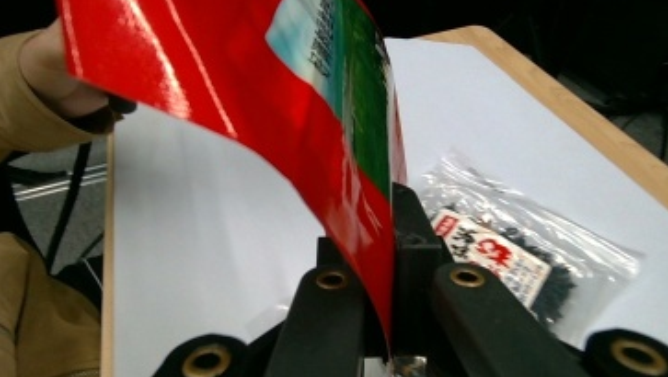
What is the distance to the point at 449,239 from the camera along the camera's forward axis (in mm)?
340

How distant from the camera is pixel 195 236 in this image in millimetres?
377

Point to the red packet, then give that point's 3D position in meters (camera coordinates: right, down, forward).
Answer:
(227,67), at (-0.013, -0.015, 0.049)

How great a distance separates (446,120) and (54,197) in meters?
1.32

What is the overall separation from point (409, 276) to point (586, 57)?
5.959 feet

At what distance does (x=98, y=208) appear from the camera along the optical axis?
125.4 cm

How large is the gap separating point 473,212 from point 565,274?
0.09 metres

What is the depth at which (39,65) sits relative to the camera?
29.9 centimetres

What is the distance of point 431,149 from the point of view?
0.44 metres

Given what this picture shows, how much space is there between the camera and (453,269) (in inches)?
2.87

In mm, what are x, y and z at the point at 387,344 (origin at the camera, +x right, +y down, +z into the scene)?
(10, 30, 76)

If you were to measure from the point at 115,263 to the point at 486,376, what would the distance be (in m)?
0.38

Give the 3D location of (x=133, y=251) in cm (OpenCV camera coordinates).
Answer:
(-18.5, 5.8, 37.0)

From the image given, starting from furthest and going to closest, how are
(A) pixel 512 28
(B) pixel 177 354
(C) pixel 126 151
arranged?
(A) pixel 512 28
(C) pixel 126 151
(B) pixel 177 354

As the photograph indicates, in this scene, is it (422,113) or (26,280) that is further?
(422,113)

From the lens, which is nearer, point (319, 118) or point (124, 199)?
point (319, 118)

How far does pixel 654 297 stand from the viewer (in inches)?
12.65

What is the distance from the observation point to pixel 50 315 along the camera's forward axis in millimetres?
327
